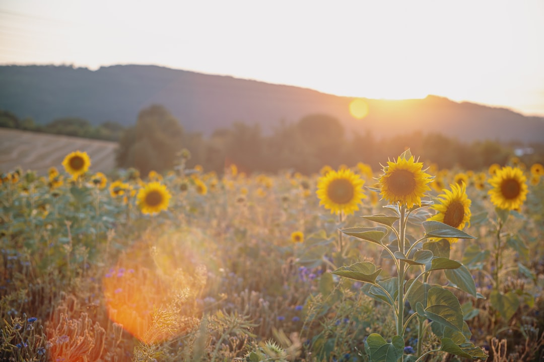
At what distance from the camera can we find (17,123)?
37.9 meters

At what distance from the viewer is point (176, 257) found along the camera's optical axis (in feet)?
12.4

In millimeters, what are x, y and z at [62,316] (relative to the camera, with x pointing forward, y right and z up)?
(1963, -1200, -777)

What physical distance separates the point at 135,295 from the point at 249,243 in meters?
1.92

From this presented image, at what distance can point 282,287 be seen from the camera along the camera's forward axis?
3420 mm

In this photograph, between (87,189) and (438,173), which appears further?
(438,173)

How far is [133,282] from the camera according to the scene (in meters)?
3.13

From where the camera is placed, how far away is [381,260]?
3.99 meters

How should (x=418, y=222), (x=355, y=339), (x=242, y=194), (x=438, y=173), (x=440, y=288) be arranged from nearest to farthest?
1. (x=440, y=288)
2. (x=418, y=222)
3. (x=355, y=339)
4. (x=242, y=194)
5. (x=438, y=173)

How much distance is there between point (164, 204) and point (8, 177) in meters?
2.29

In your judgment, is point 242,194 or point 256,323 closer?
point 256,323

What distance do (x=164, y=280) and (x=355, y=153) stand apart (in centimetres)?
3795

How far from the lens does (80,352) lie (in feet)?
6.12

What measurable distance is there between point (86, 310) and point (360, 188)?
2449mm

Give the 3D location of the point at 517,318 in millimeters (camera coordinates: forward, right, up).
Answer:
(3154, 2257, -1267)

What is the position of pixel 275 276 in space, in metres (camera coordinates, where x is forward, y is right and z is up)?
(3.77, 0.04, -1.05)

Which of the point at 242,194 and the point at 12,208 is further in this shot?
the point at 242,194

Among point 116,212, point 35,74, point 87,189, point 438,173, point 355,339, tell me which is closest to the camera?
point 355,339

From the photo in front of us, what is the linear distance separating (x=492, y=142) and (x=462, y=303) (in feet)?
113

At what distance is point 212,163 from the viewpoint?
1334 inches

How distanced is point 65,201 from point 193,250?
6.87 ft

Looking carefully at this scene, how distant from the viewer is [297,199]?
6.96 meters

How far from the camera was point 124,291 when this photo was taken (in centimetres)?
293
